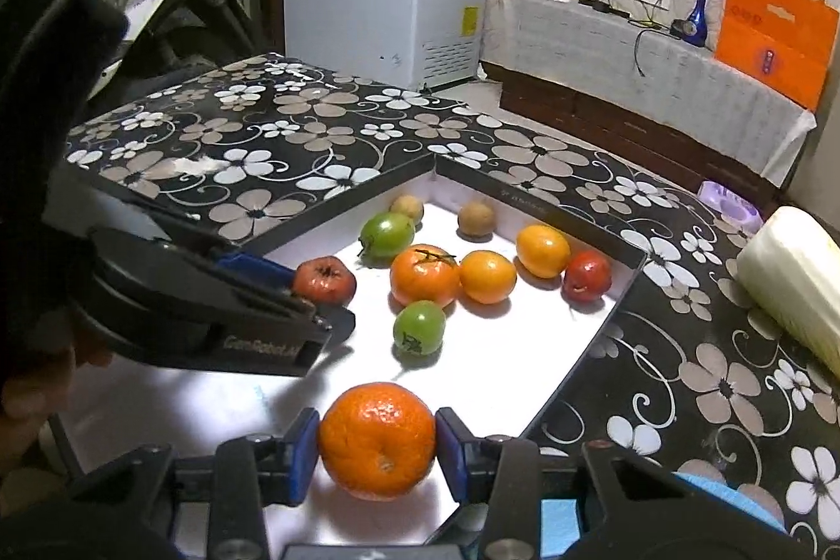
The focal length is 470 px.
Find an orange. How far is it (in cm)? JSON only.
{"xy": [379, 432], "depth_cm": 13.1}
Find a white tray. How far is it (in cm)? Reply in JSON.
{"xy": [504, 358], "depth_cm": 24.4}
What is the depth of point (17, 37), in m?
0.06
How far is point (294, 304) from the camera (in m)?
0.16
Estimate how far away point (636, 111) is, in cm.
137.5
